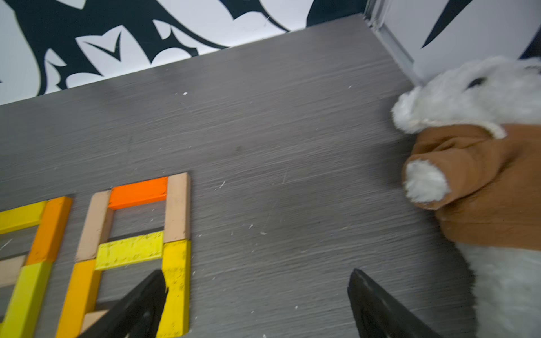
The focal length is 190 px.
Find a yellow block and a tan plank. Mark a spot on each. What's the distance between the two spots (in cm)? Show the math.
Yellow block: at (126, 251), depth ≈ 24.7 cm
Tan plank: at (177, 201), depth ≈ 26.6 cm
Offset in the image plane ≈ 8.2 cm
Depth offset = 26.6 - 24.7 = 1.9 cm
Distance = sqrt(offset in the image plane^2 + depth offset^2) = sqrt(8.2^2 + 1.9^2) = 8.4 cm
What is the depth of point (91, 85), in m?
0.468
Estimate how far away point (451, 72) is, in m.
0.232
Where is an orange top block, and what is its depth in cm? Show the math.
Pixel: (147, 191)
Opposite edges: (109, 199), (167, 188)
Span in the image = sqrt((167 - 109)^2 + (199 - 188)^2) = 59 px
Real span ≈ 9.0 cm
Depth = focal length * real span / span in the image = 190 * 9.0 / 59 = 29.0 cm
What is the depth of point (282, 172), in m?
0.273
